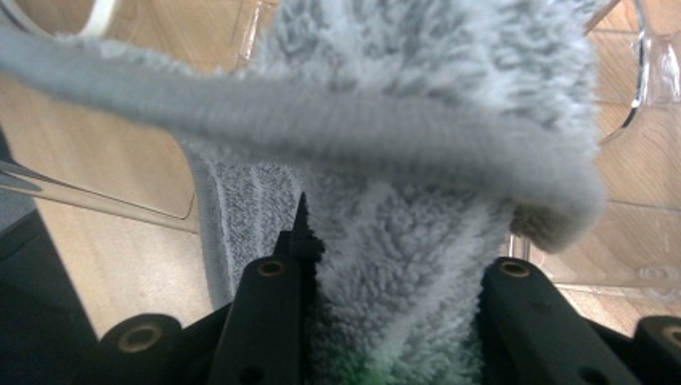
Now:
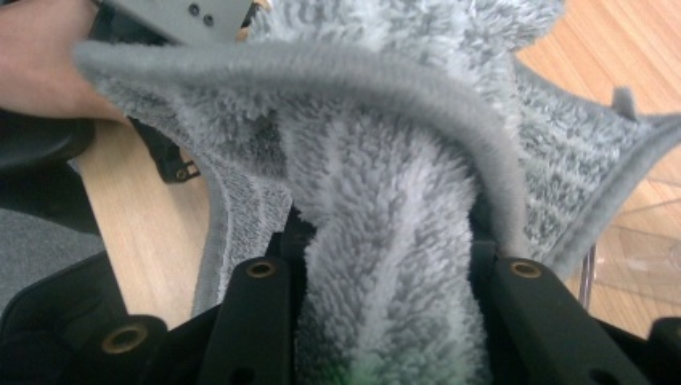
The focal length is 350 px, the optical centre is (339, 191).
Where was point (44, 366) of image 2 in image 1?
out of view
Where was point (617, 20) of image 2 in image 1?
out of view
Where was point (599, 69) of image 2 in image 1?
out of view
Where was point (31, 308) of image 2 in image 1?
out of view
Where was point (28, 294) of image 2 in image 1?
out of view
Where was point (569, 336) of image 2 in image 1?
on the gripper
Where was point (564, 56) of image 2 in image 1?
out of view
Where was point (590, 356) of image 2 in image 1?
on the gripper
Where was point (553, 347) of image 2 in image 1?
on the gripper
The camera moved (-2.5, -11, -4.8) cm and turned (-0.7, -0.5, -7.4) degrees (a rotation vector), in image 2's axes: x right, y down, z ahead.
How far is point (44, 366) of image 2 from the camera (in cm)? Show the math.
In image 1: out of view, so can't triangulate
Depth by eye ≈ 29.3 cm
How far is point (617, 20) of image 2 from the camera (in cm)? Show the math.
In image 1: out of view, so can't triangulate
Depth by eye ≈ 27.9 cm
